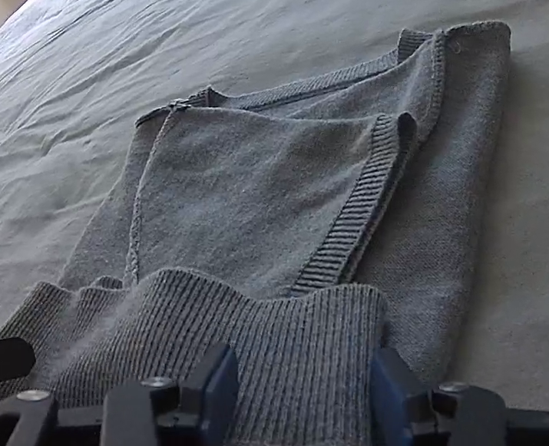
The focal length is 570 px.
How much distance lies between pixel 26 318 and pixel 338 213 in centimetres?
14.9

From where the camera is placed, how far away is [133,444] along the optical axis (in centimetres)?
8.0

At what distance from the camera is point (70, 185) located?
17.74 inches

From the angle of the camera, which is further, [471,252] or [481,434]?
[471,252]

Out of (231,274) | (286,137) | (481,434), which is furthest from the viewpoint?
(286,137)

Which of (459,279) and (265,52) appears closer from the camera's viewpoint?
(459,279)

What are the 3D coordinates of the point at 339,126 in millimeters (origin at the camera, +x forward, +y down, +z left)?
(291, -50, -33)

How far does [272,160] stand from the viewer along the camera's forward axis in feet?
1.00

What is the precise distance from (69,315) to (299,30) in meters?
0.31

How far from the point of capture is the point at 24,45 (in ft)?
4.03

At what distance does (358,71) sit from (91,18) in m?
0.84

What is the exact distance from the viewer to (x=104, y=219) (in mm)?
344

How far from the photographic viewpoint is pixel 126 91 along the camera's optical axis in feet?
1.81

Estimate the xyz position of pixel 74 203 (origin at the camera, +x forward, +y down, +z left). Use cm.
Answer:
(41.6, -1.4, 15.2)

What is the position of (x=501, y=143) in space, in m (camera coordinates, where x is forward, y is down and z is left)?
(0.248, -0.037, -0.105)

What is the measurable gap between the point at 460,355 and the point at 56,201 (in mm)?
358

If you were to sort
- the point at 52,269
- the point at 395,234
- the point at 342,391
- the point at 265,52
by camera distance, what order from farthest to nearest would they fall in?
the point at 265,52 > the point at 52,269 > the point at 395,234 > the point at 342,391

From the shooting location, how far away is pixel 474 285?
0.660 feet

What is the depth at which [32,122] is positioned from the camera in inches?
25.47

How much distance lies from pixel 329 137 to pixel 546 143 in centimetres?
11.0

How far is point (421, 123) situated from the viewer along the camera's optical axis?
10.14 inches

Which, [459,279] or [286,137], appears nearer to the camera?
[459,279]

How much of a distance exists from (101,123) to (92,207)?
5.90 inches
